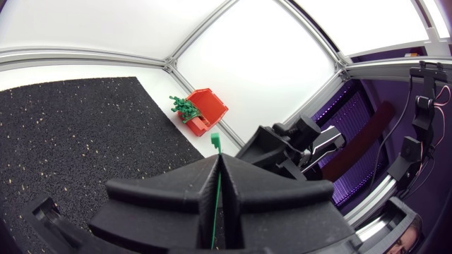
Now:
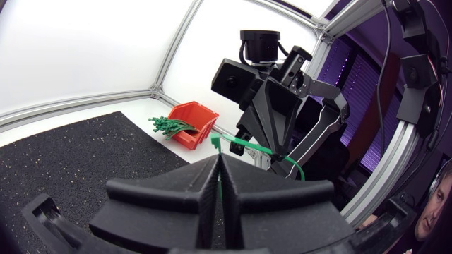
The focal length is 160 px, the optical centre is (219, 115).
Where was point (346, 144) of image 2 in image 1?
[321, 166]
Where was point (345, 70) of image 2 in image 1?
[340, 100]
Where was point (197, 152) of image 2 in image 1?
[202, 140]
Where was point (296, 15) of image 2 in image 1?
[326, 45]
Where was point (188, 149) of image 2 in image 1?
[196, 136]
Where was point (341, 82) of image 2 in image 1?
[333, 110]
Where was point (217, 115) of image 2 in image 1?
[226, 108]
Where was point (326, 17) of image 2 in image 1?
[352, 58]
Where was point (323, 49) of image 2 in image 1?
[337, 83]
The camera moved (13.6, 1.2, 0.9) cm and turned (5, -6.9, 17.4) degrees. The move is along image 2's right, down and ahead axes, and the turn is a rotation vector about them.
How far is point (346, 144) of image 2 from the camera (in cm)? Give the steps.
Match in image 1: (321, 166)
Lens distortion: too large to triangulate
Depth ≈ 205.3 cm
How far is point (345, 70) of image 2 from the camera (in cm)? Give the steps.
Match in image 1: (340, 100)
Lens distortion: too large to triangulate
Depth ≈ 198.8 cm
